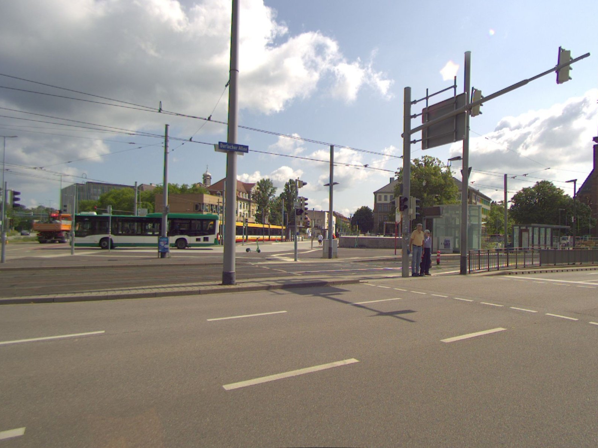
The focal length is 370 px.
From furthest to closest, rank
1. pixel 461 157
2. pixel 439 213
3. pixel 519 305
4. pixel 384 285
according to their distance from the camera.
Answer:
pixel 439 213
pixel 461 157
pixel 384 285
pixel 519 305

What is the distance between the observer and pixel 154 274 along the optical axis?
44.1 ft

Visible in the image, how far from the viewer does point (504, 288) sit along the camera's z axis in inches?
382

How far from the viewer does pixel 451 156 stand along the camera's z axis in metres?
15.6

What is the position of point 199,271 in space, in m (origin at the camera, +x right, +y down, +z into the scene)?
(-3.83, 1.78, 14.56)

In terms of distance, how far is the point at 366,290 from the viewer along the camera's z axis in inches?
363

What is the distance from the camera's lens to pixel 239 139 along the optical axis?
10.5 metres

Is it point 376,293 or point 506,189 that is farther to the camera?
point 506,189

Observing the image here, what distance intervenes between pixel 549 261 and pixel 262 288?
682 inches

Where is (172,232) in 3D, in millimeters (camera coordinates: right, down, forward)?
(-11390, 731, 34106)

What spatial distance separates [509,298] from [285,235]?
59.1 metres

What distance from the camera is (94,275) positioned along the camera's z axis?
12.8m

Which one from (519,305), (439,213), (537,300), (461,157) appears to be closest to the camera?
(519,305)

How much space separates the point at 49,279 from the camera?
1168 cm

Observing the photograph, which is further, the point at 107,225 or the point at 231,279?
the point at 107,225

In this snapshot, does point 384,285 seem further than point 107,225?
No

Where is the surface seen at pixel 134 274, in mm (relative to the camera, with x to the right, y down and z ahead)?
(-5754, 1717, 13322)

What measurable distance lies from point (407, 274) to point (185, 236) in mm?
26045

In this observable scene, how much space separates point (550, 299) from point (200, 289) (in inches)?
322

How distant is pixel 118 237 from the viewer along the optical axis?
108ft

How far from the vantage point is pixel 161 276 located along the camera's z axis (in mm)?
12873

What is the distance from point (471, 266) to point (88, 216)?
1189 inches

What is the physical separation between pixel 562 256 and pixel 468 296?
15206 mm
